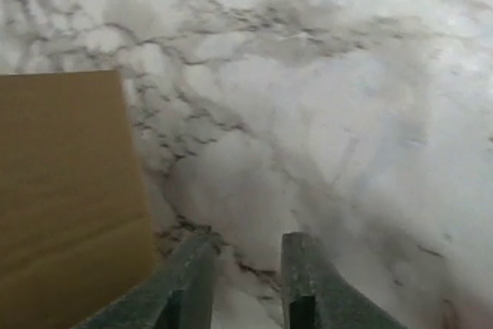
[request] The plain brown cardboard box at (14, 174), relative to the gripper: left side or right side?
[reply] left
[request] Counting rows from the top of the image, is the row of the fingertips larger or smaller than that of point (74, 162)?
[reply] larger
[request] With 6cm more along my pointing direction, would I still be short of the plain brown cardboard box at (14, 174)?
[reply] nope
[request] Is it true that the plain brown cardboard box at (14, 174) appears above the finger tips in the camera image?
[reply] yep
